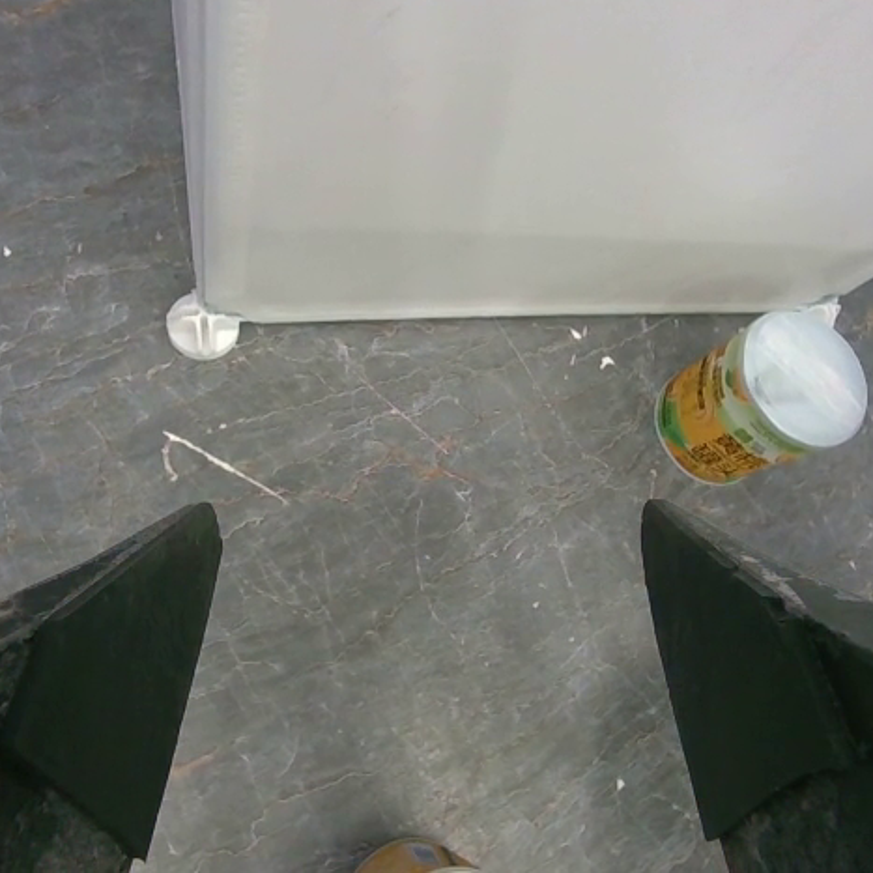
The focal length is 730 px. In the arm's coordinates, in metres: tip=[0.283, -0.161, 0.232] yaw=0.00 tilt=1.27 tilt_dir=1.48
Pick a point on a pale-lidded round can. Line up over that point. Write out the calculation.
Pale-lidded round can: at (776, 395)
Where the gripper would land: (296, 629)
Error right in the picture ≈ 0.219 m
Error up in the picture ≈ 0.109 m
Picture right, in the arm's axes = (cos(yaw), sin(yaw)) = (cos(0.00), sin(0.00)) = (1.000, 0.000)
Picture up, in the arm's axes = (-sin(yaw), cos(yaw)) = (0.000, 1.000)
Move = error right × picture right + error up × picture up = 0.219 × (1.000, 0.000) + 0.109 × (0.000, 1.000) = (0.219, 0.109) m
Target = tip + move = (0.283, -0.161) + (0.219, 0.109) = (0.502, -0.052) m
Distance to move = √(0.219² + 0.109²) = 0.245 m
Lined up before the move (within 0.02 m)? 0.245 ≥ 0.02, so no
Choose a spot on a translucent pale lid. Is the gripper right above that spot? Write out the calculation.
Translucent pale lid: at (802, 369)
Where the gripper would land: (296, 629)
Error right in the picture ≈ 0.236 m
Error up in the picture ≈ 0.124 m
Picture right, in the arm's axes = (cos(yaw), sin(yaw)) = (cos(0.00), sin(0.00)) = (1.000, 0.000)
Picture up, in the arm's axes = (-sin(yaw), cos(yaw)) = (0.000, 1.000)
Move = error right × picture right + error up × picture up = 0.236 × (1.000, 0.000) + 0.124 × (0.000, 1.000) = (0.236, 0.124) m
Target = tip + move = (0.283, -0.161) + (0.236, 0.124) = (0.519, -0.037) m
Distance to move = √(0.236² + 0.124²) = 0.267 m
Lined up (within 0.02 m)? 0.267 ≥ 0.02, so no
